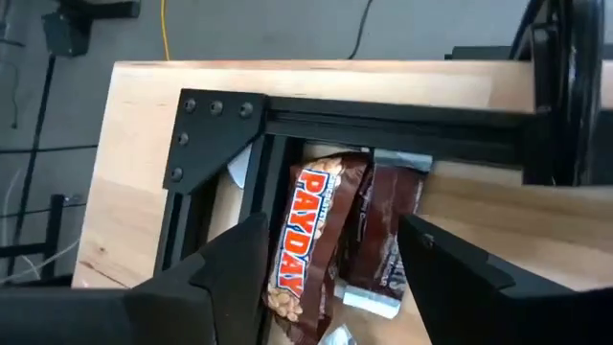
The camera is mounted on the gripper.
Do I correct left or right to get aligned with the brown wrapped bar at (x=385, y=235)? right
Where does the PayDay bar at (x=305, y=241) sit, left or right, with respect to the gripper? left
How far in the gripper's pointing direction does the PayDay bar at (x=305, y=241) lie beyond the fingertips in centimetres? around 2.4cm
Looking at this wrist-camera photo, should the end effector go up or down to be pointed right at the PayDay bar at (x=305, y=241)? down
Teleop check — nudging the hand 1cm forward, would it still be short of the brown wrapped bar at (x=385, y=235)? yes
